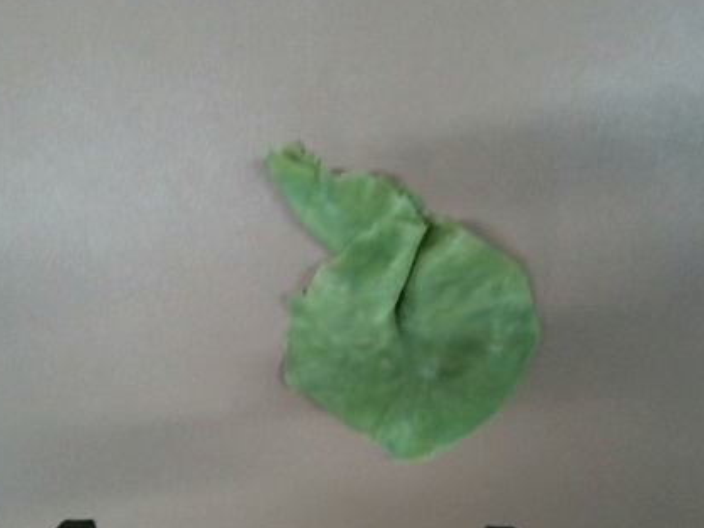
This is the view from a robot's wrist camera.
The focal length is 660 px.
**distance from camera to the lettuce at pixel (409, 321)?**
roughly 28.0cm

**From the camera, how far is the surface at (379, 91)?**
roughly 27.3cm

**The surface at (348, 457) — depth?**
roughly 29.4cm

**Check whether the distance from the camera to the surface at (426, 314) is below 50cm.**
yes

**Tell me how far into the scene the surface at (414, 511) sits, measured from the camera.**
roughly 29.7cm

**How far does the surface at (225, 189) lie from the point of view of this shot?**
roughly 27.8cm

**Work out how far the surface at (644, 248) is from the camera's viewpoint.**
roughly 28.1cm

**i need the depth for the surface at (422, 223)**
roughly 26.8cm

